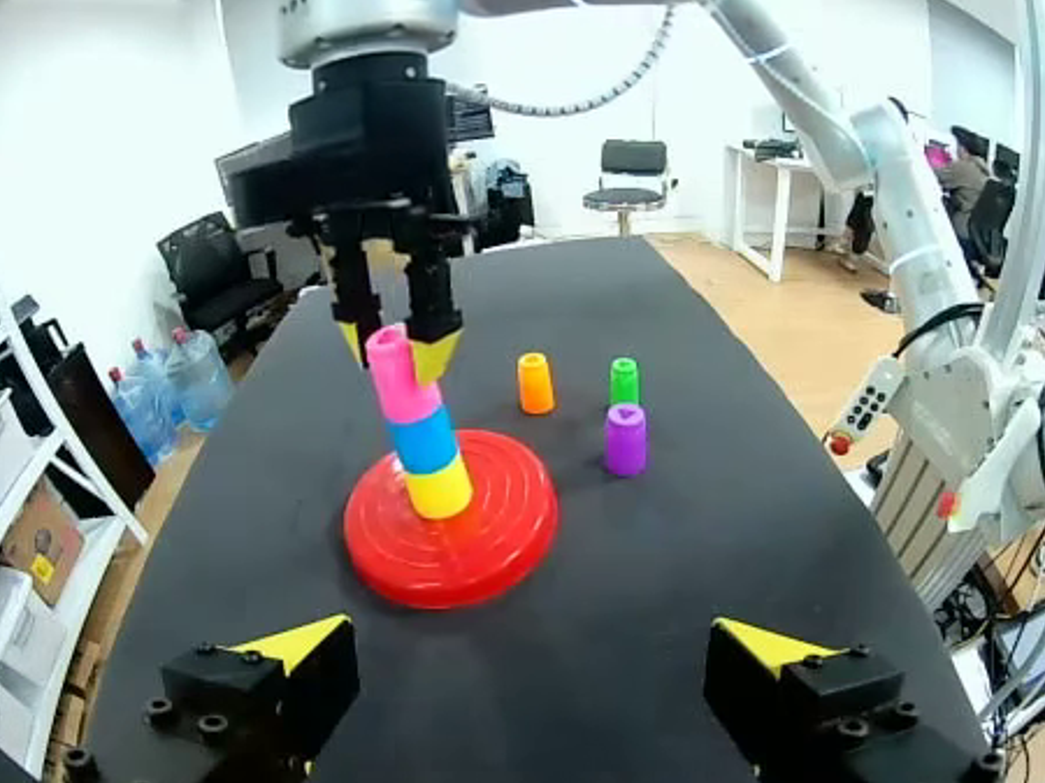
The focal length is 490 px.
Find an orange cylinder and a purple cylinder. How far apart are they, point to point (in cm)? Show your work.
Orange cylinder: pixel (535, 377), depth ≈ 46.4 cm
Purple cylinder: pixel (628, 419), depth ≈ 38.5 cm
Difference in the image plane ≈ 8.5 cm
Depth difference = 46.4 - 38.5 = 7.9 cm
Straight-line distance = √(difference in the image plane² + depth difference²) = √(8.5² + 7.9²) = 11.6 cm
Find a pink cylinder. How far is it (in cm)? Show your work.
Location: (405, 403)
Edge pixels: (376, 332), (420, 419)
Span in pixels = √((420 - 376)² + (419 - 332)²) = 97 px
Actual span ≈ 6.2 cm
Distance from the camera = focal length × actual span / span in pixels = 490 × 6.2 / 97 = 31.3 cm
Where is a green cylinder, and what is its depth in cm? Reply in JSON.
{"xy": [623, 372], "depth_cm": 43.6}
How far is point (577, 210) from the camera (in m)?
3.215
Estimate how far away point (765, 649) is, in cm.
8.6
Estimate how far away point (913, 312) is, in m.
0.438
